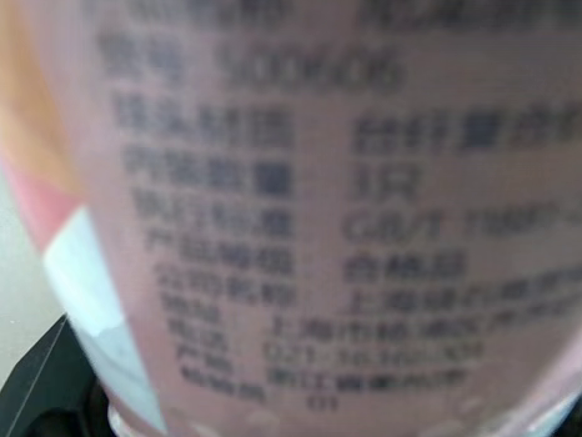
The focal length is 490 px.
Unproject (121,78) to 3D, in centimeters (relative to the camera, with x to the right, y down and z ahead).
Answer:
(-1.4, -1.2, 4.1)

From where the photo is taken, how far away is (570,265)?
0.049 m

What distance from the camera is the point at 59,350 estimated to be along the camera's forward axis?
6.5cm

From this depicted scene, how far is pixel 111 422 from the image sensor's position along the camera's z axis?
0.063m

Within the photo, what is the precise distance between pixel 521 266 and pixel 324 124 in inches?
0.95

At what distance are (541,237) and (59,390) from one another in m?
0.058

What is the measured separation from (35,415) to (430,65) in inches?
2.29

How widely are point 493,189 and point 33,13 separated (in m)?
0.043

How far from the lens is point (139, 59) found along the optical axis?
0.040 m

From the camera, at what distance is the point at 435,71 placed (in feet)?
0.127

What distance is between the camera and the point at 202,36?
0.126ft

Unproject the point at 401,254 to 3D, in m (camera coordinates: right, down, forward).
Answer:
(0.010, 0.003, 0.045)

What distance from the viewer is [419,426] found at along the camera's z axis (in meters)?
0.056

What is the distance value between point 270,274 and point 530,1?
0.103 ft

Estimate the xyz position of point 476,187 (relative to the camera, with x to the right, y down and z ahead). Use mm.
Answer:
(16, -3, 43)

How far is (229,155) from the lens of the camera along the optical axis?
0.139 feet

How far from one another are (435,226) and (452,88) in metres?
0.012

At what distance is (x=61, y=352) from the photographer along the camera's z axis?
0.212ft
